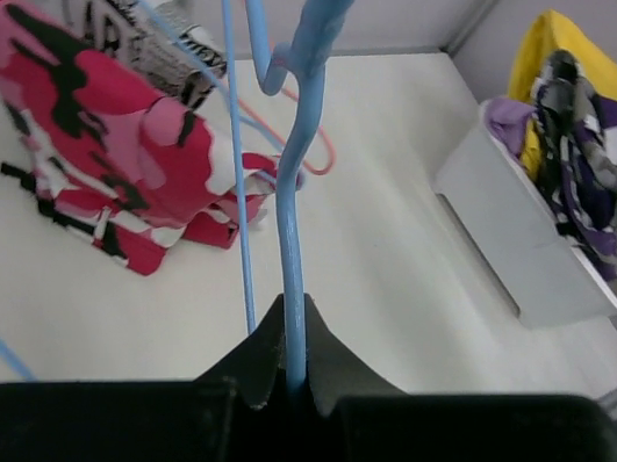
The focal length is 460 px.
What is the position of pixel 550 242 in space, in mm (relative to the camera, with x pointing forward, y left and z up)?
(607, -318, -15)

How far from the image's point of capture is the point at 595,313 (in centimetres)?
59.5

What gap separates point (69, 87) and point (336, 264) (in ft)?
1.314

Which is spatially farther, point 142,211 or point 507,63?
point 507,63

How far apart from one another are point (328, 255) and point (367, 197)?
0.432 ft

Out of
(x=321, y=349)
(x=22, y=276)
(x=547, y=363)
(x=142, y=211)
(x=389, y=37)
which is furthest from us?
(x=389, y=37)

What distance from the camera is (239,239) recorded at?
1.962ft

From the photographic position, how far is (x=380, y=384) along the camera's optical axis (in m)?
0.080

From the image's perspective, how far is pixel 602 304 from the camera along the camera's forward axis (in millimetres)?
575

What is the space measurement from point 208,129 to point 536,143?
43.7 centimetres

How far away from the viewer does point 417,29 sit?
92.9cm

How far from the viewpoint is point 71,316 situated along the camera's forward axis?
49.1 centimetres

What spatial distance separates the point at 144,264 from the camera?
53.0 centimetres

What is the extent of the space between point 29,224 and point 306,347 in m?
0.536

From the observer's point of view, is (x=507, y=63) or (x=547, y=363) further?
(x=507, y=63)

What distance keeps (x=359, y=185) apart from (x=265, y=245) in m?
0.200

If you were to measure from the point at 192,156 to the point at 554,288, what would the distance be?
1.735 feet

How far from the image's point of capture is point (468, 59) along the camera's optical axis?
3.296 ft

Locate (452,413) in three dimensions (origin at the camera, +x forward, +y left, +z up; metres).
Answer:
(0.033, -0.010, -0.013)

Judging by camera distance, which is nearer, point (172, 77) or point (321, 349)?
point (321, 349)

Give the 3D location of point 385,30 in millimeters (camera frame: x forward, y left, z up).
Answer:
(889, -147, 385)

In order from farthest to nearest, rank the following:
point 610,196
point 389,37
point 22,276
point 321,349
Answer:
point 389,37 → point 610,196 → point 22,276 → point 321,349

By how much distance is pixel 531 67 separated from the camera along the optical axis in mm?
666
